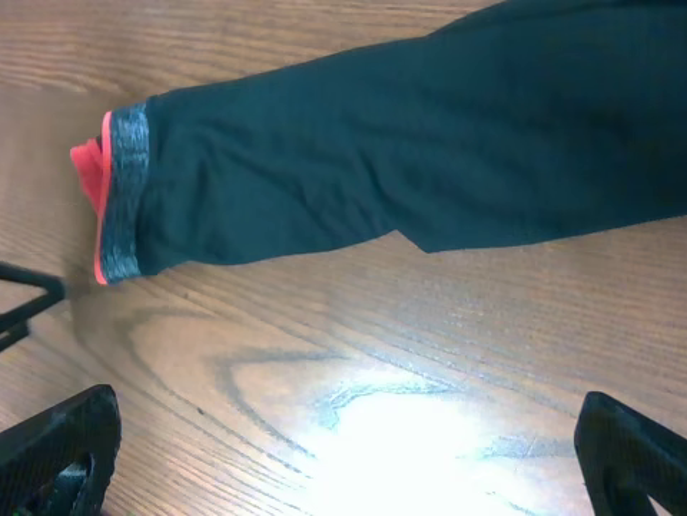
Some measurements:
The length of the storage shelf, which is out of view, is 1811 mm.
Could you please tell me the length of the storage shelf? The storage shelf is 1811 mm long.
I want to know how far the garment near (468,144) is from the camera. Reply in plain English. The camera sees the garment near (468,144) at a depth of 32.1 centimetres.
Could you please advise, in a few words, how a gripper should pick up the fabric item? Pinch a raised fold gently.
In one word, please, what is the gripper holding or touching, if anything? Nothing
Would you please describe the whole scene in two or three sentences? A piece of dark fabric with a grey band and a bright pinkish-red edge lies across a brown wood-grain surface. Black gripper parts show at the lower corners, and another dark object pokes in from the left edge. A bright patch of light reflects off the surface near the bottom.
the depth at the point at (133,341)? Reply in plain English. The point at (133,341) sits 41.1 centimetres from the camera.
